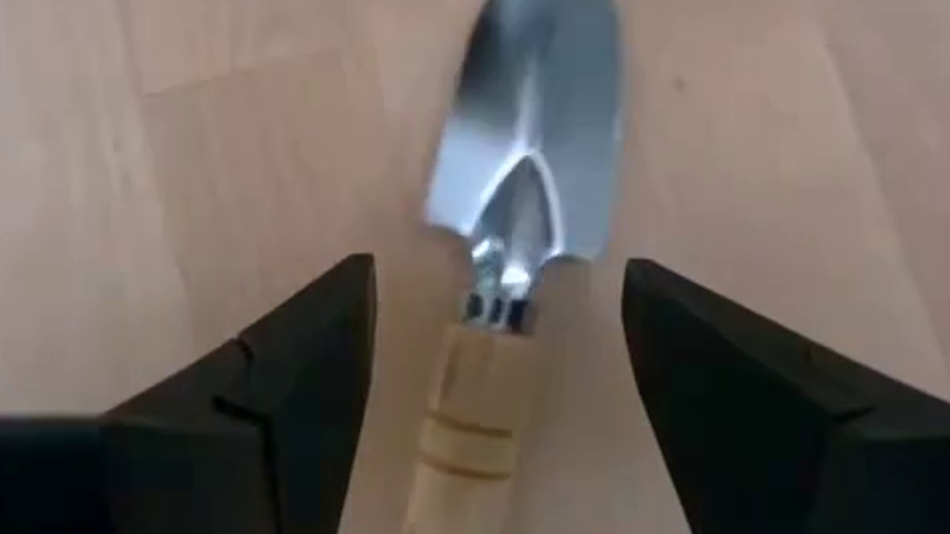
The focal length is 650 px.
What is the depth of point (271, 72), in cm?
12.9
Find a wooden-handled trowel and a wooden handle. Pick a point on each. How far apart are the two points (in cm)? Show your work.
Wooden-handled trowel: pixel (530, 146), depth ≈ 12.3 cm
Wooden handle: pixel (484, 367), depth ≈ 11.8 cm
Offset in the image plane ≈ 4.2 cm
Depth offset = 12.3 − 11.8 = 0.5 cm
Distance = √(offset in the image plane² + depth offset²) = √(4.2² + 0.5²) = 4.2 cm
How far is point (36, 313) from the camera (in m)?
0.12
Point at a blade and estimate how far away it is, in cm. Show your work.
Pixel: (520, 198)
Opposite edges: (457, 97), (618, 134)
Span in the image = √((618 − 457)² + (134 − 97)²) = 165 px
Actual span ≈ 3.3 cm
Distance = focal length × actual span / span in the image = 650 × 3.3 / 165 = 13.0 cm
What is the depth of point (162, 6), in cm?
13.0
